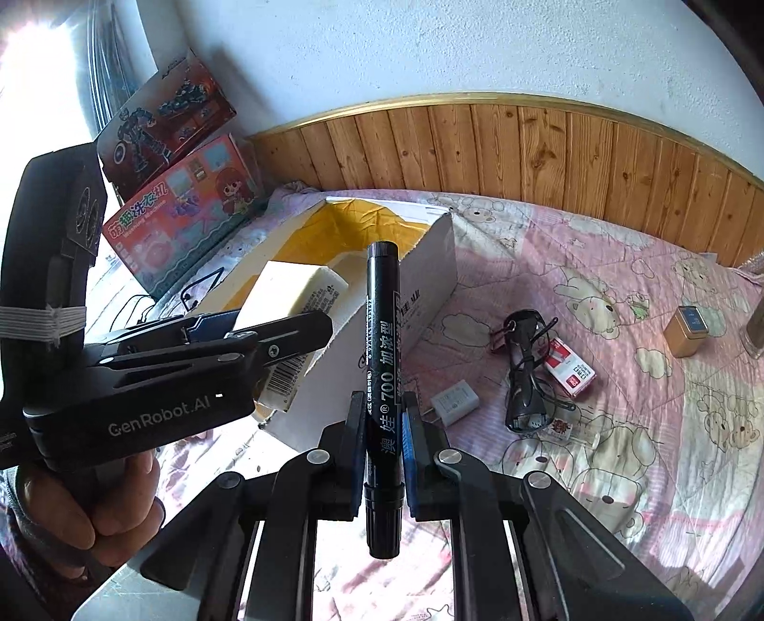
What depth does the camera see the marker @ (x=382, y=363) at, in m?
About 0.113 m.
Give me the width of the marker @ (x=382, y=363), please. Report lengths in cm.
About 1.4 cm.
